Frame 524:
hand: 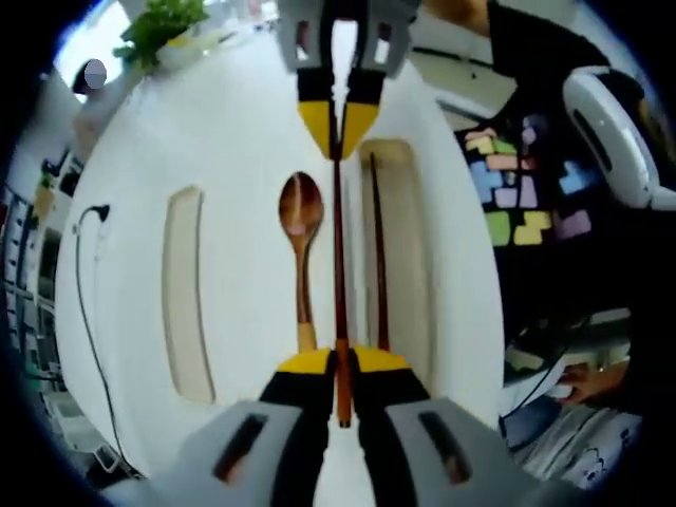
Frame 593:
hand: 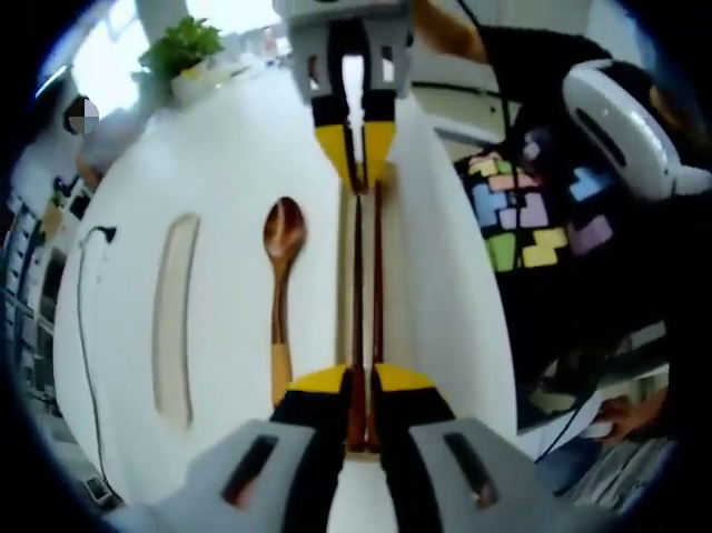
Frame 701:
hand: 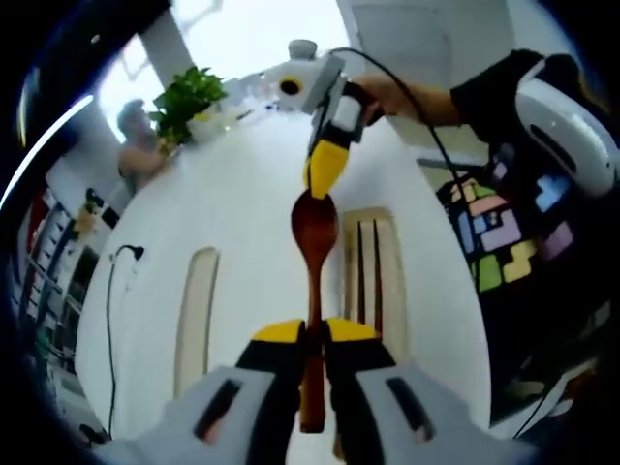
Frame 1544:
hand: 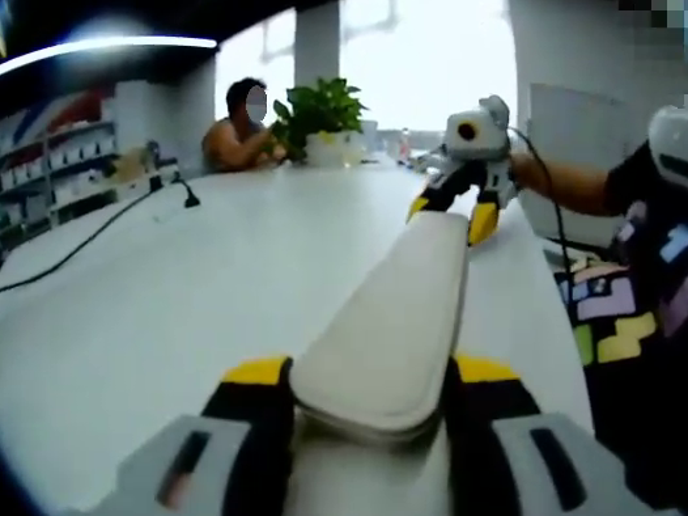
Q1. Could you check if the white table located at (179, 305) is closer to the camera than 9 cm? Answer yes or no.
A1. no

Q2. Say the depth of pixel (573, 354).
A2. ~10.9 cm

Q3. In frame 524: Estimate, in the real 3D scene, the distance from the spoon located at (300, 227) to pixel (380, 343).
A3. ~11.1 cm

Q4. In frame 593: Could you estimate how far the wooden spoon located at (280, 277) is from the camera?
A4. ~17.6 cm

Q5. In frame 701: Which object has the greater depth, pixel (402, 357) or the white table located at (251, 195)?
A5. the white table located at (251, 195)

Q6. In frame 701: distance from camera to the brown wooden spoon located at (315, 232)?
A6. ~15.3 cm

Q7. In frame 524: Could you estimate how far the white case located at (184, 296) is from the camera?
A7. ~17.8 cm

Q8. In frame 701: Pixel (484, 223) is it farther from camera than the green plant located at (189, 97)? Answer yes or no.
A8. no

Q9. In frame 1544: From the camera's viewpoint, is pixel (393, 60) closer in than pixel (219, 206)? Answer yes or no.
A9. no

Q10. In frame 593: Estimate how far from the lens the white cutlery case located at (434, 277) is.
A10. ~17.4 cm

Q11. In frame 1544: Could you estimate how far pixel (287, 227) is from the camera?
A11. ~34.4 cm

